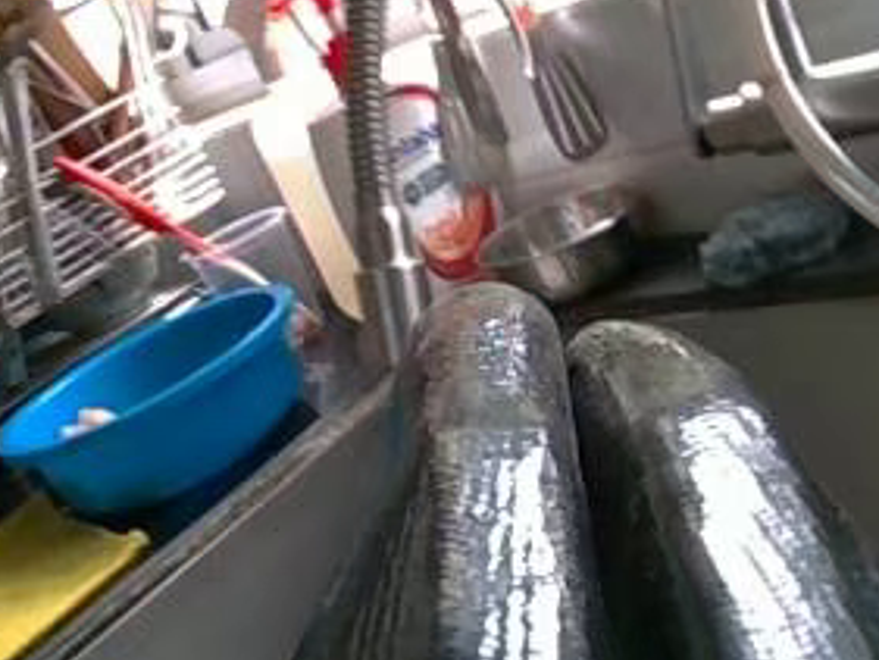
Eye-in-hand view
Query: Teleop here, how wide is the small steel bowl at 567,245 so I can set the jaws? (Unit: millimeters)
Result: Around 72 mm.
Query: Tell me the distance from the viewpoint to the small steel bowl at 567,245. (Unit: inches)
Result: Around 23.3 in.
